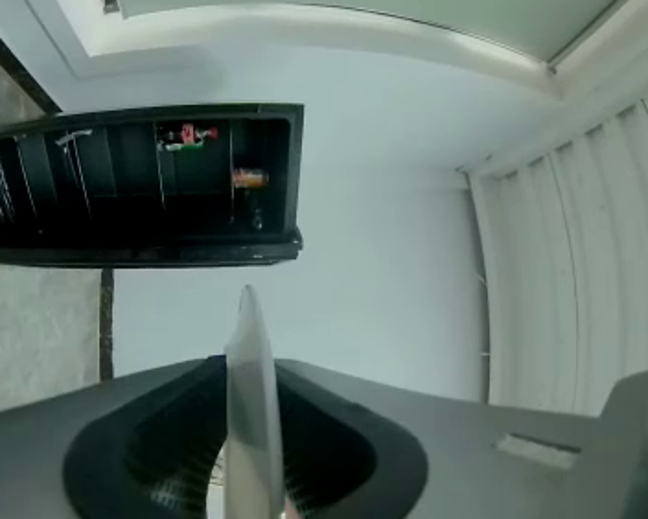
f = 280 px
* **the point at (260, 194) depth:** 33.4 inches
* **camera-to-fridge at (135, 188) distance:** 32.2 inches
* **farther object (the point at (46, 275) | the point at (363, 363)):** the point at (363, 363)
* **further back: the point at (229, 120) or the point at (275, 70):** the point at (275, 70)
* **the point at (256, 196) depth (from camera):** 33.3 inches
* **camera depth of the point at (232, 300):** 63.8 inches
